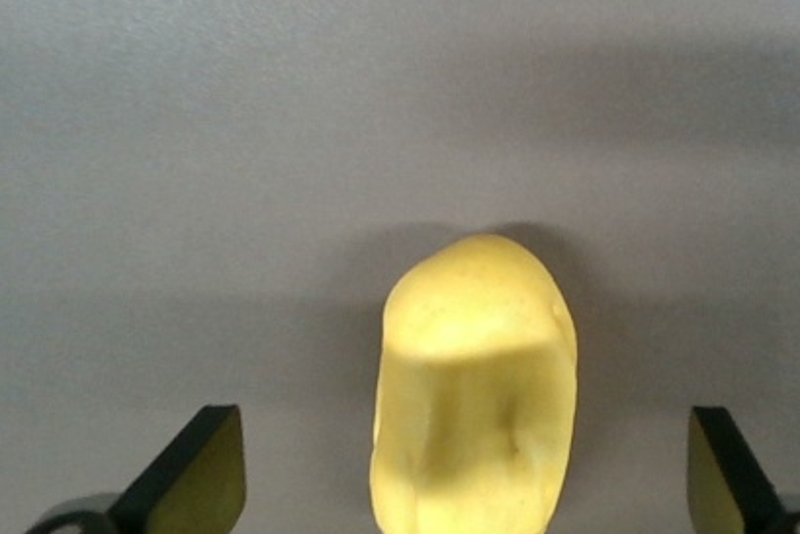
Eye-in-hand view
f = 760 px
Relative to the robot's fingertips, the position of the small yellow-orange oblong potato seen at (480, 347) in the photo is higher.
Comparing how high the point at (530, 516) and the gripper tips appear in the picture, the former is lower.
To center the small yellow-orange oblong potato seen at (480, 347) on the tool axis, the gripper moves 0.3 cm to the right and 2.2 cm up.
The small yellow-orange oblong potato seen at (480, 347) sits 2.4 cm from the gripper's fingertips.
